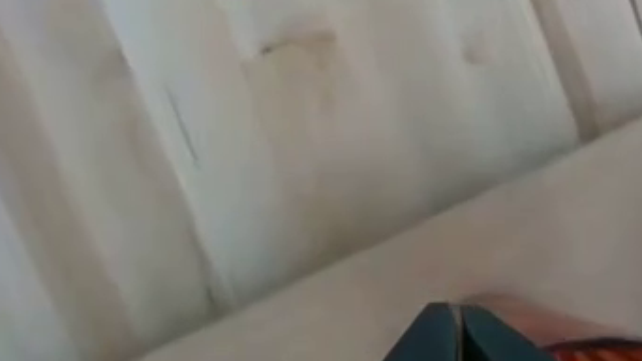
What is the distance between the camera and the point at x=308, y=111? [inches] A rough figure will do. Around 11 inches.
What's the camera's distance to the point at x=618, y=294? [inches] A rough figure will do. Looks like 9 inches.
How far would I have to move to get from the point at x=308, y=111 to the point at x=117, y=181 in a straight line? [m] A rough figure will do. approx 0.09 meters
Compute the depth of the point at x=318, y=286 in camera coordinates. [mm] I'd say 235 millimeters.
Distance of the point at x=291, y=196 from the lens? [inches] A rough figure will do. 11 inches or so.
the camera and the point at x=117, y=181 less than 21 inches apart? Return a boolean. True
